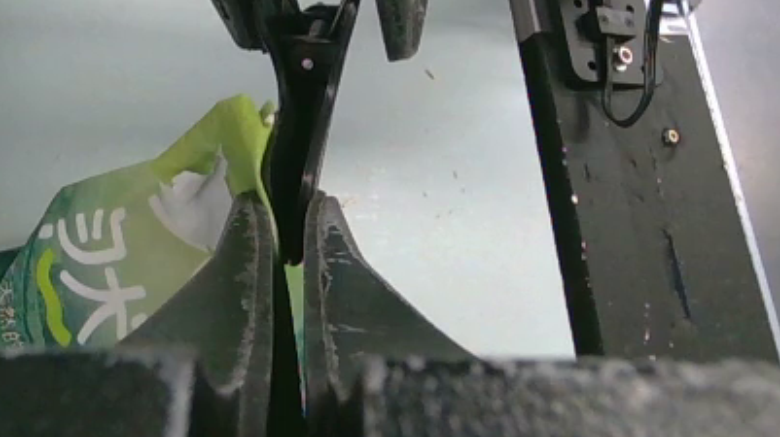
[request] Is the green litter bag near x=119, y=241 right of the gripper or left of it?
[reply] left
